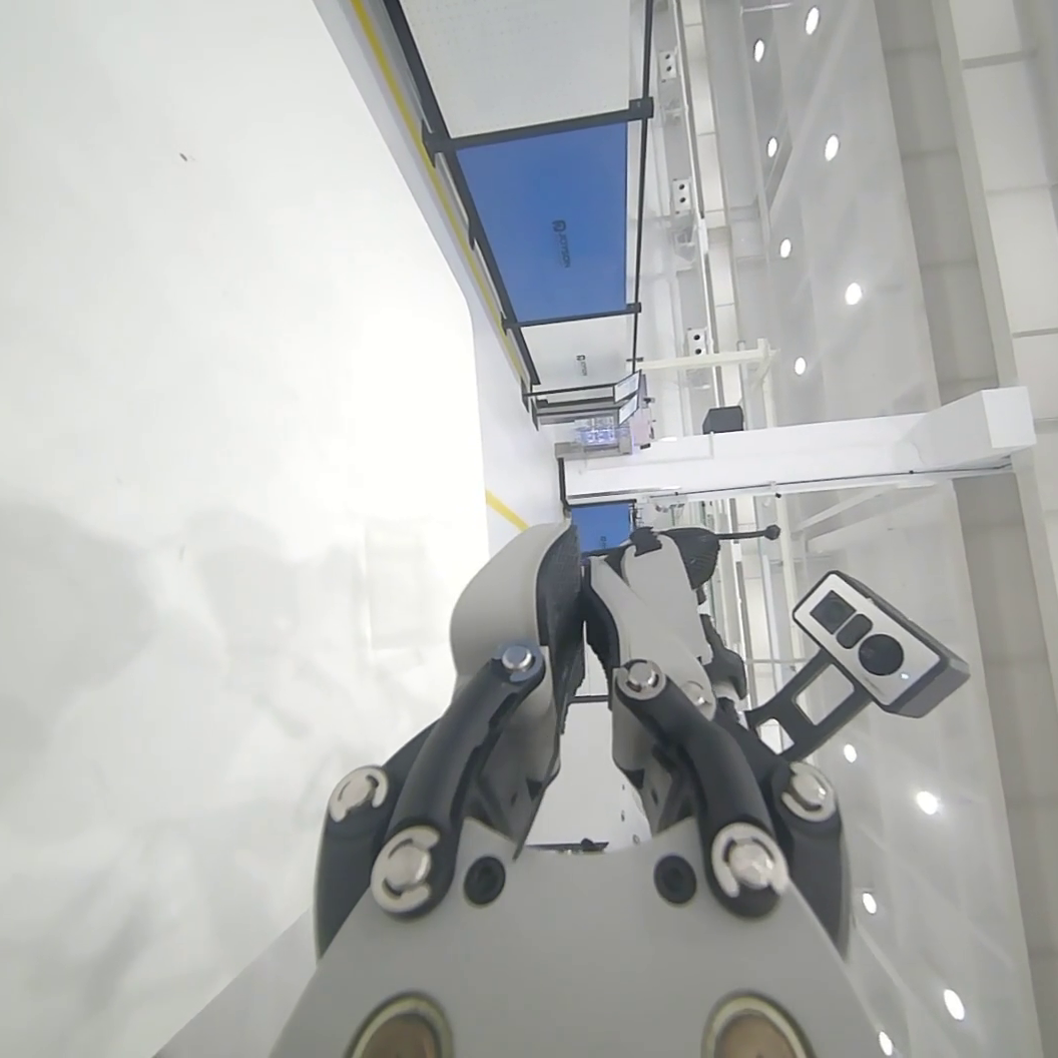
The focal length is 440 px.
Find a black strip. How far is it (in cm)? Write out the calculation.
Pixel: (643, 108)
Edges: (426, 148), (652, 105)
Apparent span = √((652 − 426)² + (148 − 105)²) = 230 px
Physical span ≈ 79.7 cm
Depth = focal length × physical span ÷ apparent span = 440 × 79.7 ÷ 230 = 152.5 cm
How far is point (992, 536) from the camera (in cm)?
303.9
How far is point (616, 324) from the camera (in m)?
2.471
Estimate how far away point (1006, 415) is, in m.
2.752
